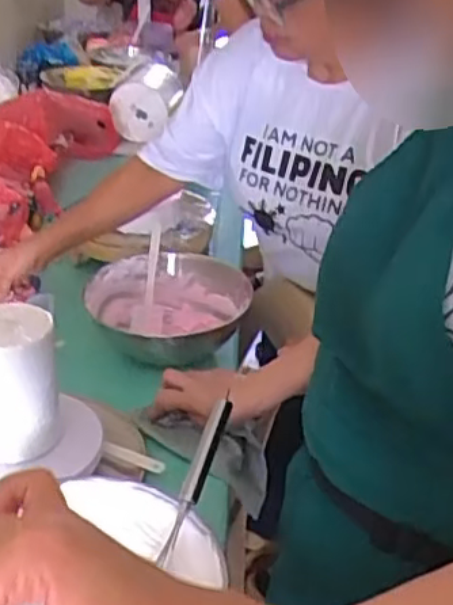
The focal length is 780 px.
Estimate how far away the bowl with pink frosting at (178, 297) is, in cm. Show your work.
Endpoints: (83, 299), (253, 299)
True span ~ 24.1 cm
Span in pixels = 253 - 83 = 170 px
Depth = focal length * true span / span in pixels = 780 * 24.1 / 170 = 110.6 cm
